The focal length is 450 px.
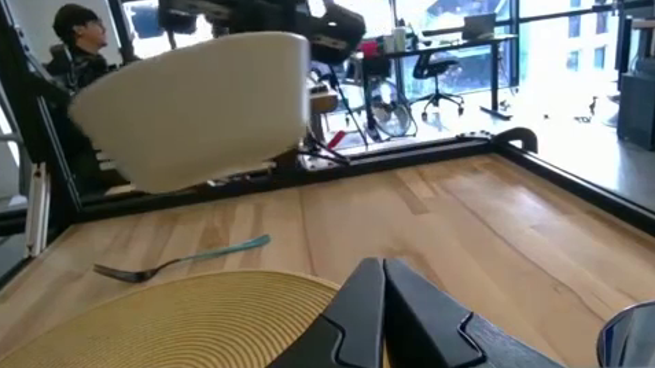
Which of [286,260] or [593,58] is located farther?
[593,58]

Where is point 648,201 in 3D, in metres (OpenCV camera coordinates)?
(1.728, 0.091, 2.302)

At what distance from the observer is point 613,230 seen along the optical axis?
464 millimetres

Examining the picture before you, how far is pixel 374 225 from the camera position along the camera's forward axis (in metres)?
0.566

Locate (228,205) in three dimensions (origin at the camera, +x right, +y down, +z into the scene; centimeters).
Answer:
(-15.6, 3.4, 71.9)

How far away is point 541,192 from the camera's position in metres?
0.587

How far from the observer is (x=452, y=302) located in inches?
3.10

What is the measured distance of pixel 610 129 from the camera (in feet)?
11.845

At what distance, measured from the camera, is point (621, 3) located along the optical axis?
12.049 ft

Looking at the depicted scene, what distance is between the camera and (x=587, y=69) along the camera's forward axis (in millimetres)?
4452

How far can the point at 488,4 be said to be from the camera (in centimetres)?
451.6

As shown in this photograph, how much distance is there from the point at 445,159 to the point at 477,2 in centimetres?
434.5

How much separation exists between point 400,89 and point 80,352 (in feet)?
14.056

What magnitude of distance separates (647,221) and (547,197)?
13.2cm

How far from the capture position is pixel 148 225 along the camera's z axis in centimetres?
68.4

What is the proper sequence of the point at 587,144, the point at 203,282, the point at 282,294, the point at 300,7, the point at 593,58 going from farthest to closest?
the point at 593,58, the point at 587,144, the point at 203,282, the point at 282,294, the point at 300,7

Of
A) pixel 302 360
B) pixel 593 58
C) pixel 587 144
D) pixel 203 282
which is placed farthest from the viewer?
pixel 593 58

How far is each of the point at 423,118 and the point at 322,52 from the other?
4290 millimetres

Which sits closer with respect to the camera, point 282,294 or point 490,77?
point 282,294

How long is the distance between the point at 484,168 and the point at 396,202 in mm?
180

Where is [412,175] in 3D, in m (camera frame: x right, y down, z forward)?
(0.140, -0.014, 0.728)

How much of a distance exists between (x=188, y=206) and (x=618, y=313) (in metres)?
0.613
